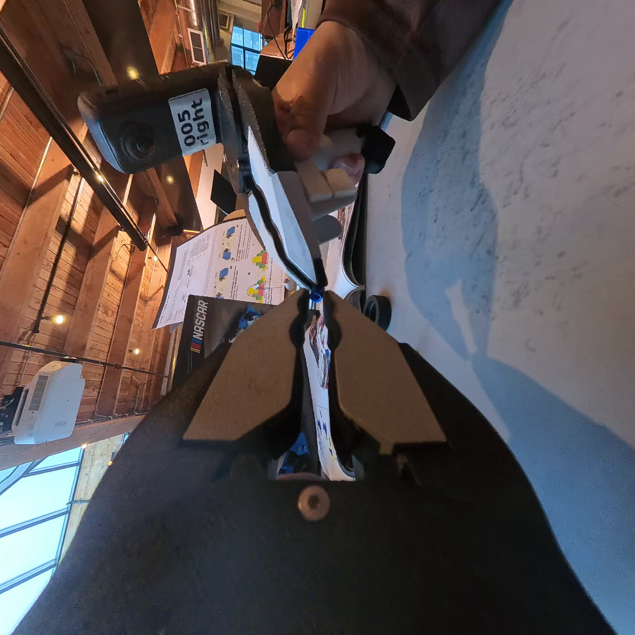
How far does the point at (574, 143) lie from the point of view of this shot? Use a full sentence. Measured from the camera, the point at (574, 143) is 0.119 m away.
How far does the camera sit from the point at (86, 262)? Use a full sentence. The scene depth at the point at (86, 262) is 4.167 m.
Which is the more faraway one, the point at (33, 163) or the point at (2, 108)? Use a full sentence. Comparing the point at (33, 163) with the point at (2, 108), the object at greater depth is the point at (33, 163).
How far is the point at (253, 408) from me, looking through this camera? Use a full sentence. The image puts the point at (253, 408) at a depth of 0.072 m.
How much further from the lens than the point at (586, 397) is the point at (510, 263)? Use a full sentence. Measured from the camera, the point at (510, 263) sits behind the point at (586, 397) by 0.038 m.
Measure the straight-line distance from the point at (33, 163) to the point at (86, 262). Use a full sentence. A string stretched from the point at (33, 163) to the point at (86, 262) would measure 1.446 m.
